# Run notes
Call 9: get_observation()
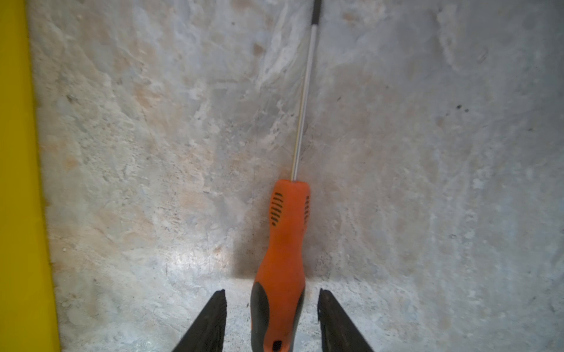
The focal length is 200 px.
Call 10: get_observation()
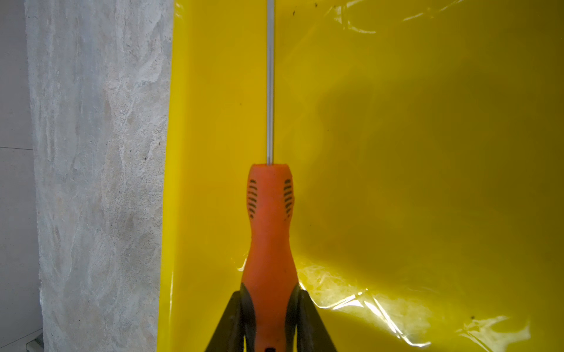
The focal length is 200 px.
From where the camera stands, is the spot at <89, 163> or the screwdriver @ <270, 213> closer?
the screwdriver @ <270, 213>
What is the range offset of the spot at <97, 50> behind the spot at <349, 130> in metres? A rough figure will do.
0.13 m
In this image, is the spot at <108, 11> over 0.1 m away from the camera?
yes
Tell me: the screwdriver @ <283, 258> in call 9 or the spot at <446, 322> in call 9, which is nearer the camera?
the screwdriver @ <283, 258> in call 9
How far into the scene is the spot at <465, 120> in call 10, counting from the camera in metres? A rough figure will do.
0.10 m
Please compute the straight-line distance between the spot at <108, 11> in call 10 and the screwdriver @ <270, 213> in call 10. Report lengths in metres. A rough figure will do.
0.31 m
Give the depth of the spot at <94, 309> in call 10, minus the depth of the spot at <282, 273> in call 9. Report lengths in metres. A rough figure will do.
0.19 m
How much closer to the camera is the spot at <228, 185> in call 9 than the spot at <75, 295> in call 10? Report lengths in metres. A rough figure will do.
0.20 m
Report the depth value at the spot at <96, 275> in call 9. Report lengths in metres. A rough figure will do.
0.11 m
